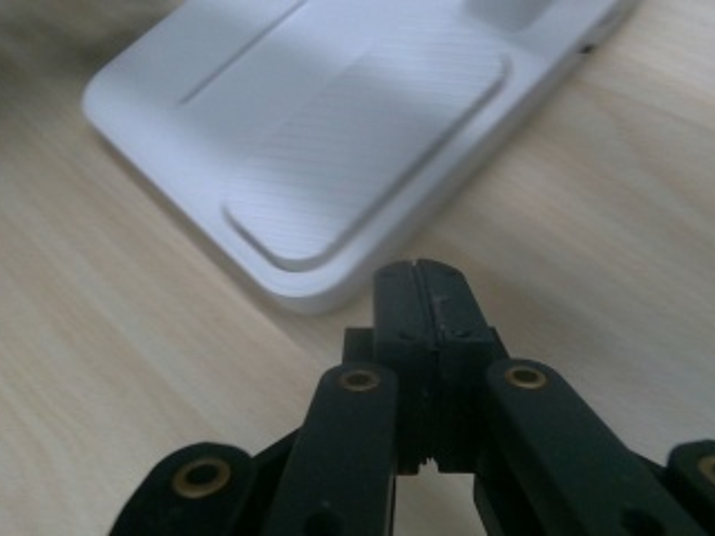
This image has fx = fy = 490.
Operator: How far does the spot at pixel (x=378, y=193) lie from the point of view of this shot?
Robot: That's 124mm.
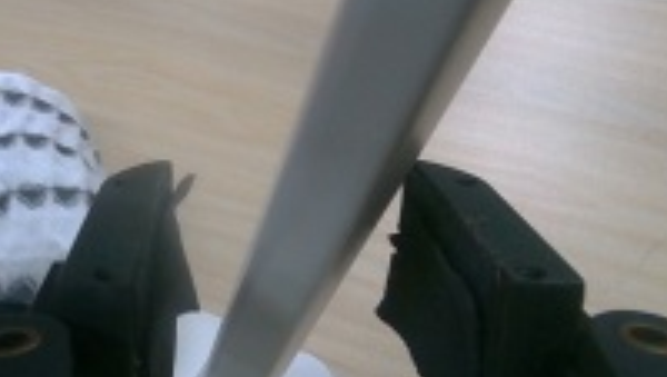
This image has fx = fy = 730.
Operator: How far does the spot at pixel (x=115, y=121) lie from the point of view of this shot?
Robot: That's 325mm.
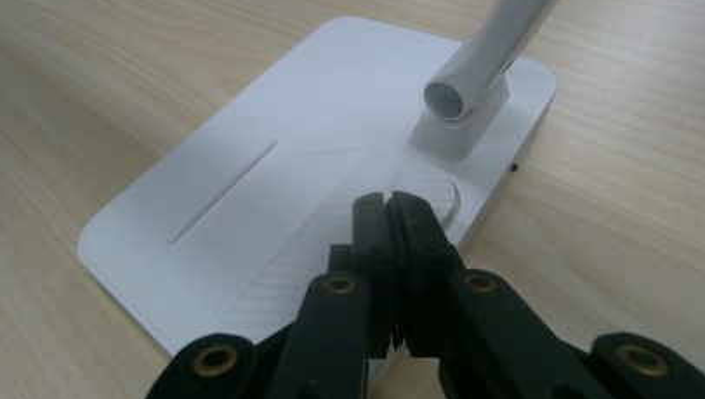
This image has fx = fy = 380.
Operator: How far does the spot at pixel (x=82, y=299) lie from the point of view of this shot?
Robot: That's 142mm.
